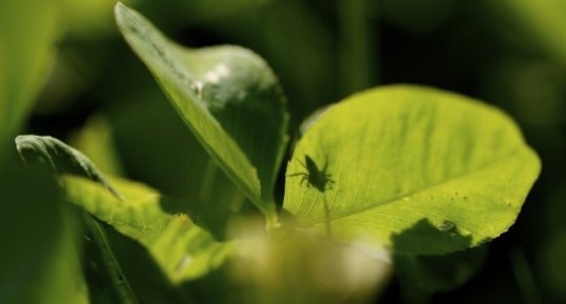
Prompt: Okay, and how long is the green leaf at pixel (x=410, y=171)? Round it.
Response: 2 cm

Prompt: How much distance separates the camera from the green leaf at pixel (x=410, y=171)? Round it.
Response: 12 cm

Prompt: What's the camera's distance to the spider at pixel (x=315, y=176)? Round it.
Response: 12 cm

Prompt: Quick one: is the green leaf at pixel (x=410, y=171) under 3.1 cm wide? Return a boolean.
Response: True

